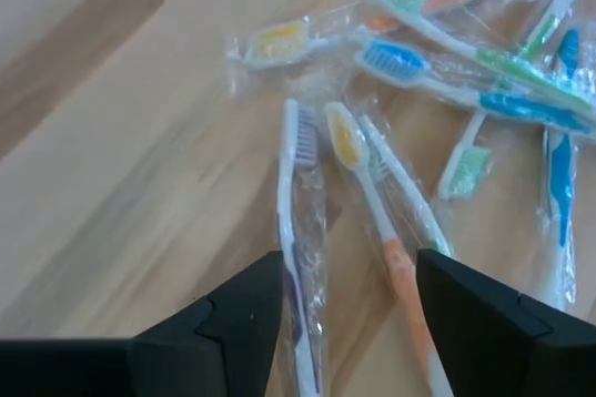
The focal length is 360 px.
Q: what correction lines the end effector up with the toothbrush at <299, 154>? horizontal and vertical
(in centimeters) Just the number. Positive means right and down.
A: -2.1, -1.9
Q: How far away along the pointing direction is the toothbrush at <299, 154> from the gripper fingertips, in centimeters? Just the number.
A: 6.5
